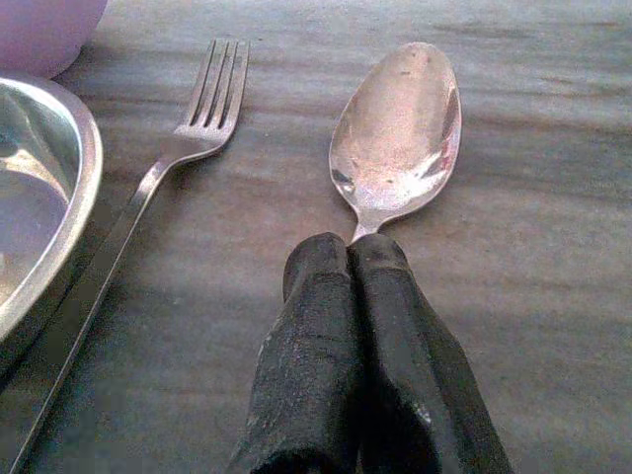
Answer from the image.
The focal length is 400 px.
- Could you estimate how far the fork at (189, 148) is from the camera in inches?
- 5.2 inches
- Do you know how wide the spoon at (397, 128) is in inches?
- 1.9 inches
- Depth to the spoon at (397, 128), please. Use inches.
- 5.2 inches
